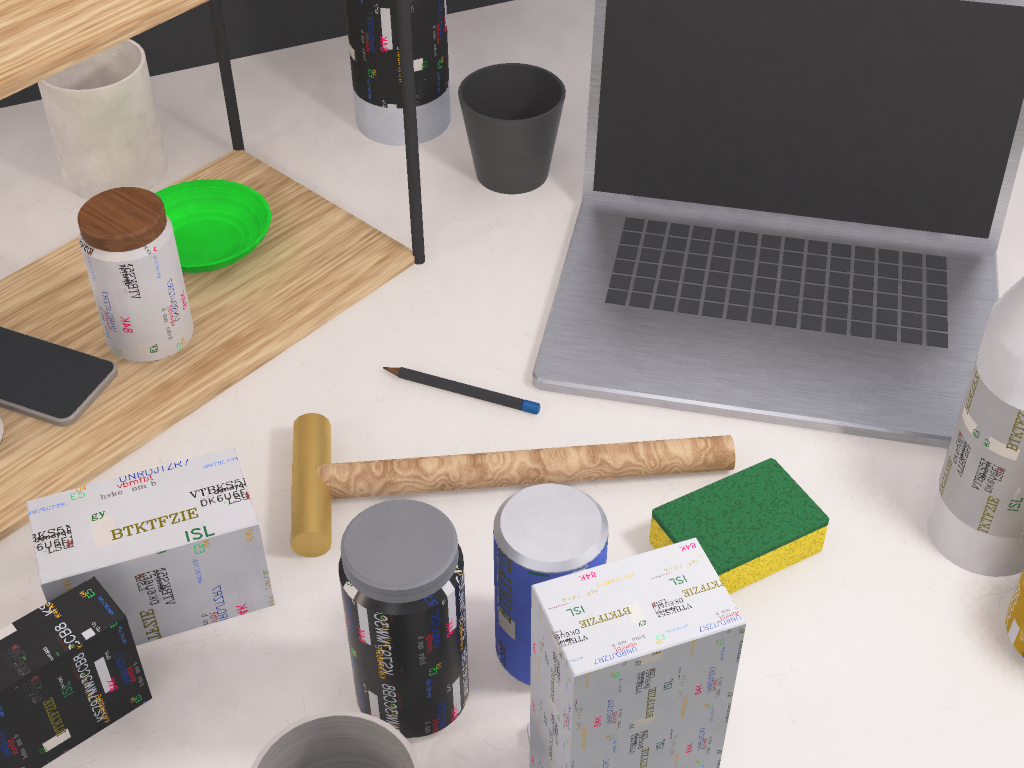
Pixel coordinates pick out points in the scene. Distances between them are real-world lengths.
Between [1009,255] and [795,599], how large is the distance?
0.42m

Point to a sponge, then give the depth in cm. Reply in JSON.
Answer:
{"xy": [745, 524], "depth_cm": 92.0}

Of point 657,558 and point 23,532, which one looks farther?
point 23,532

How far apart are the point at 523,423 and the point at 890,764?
353 millimetres

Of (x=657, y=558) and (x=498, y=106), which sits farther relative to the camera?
(x=498, y=106)

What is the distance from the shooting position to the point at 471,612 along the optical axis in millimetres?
911

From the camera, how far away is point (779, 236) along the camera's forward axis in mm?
1169

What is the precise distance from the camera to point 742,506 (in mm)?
931

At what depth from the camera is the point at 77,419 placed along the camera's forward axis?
3.360 ft

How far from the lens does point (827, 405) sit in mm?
1029

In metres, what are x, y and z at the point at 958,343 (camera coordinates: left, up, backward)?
(-0.340, 0.031, -1.076)

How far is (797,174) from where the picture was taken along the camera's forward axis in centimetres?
115.7

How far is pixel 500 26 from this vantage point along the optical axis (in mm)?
1438

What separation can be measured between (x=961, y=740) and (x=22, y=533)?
0.62m

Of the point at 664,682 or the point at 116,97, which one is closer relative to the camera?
the point at 664,682

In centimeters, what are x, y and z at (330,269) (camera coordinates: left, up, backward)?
(14.8, 9.3, -114.9)

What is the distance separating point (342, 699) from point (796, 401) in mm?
397

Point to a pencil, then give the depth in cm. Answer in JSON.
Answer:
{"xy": [465, 389], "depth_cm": 104.8}

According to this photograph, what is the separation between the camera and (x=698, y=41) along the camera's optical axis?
1.11 metres
